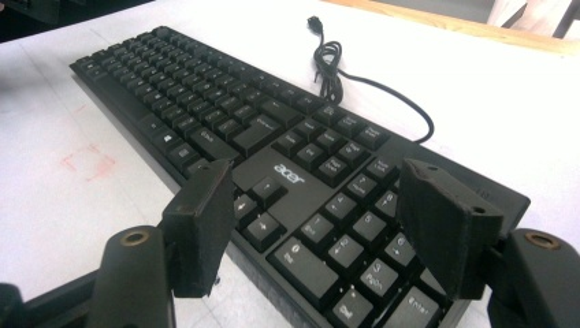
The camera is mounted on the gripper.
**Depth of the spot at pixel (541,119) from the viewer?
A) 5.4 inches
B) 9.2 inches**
B)

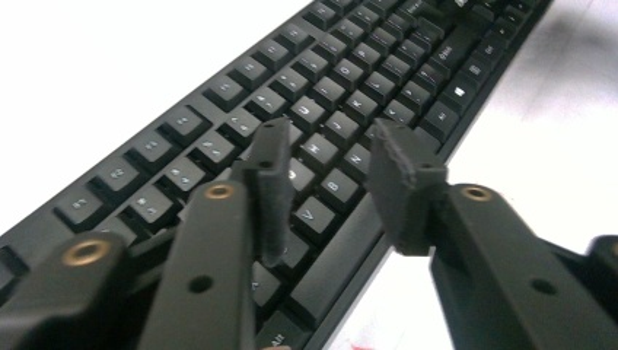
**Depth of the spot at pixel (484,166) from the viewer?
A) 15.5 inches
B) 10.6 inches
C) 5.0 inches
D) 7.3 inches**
D)

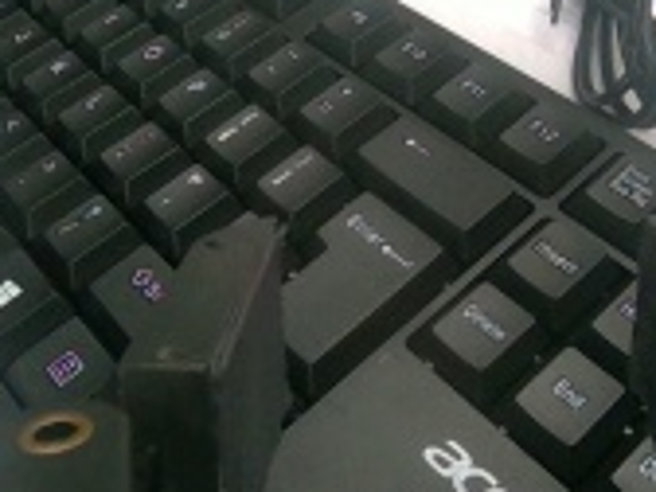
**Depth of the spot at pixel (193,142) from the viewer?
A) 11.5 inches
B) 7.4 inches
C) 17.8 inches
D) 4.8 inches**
B)

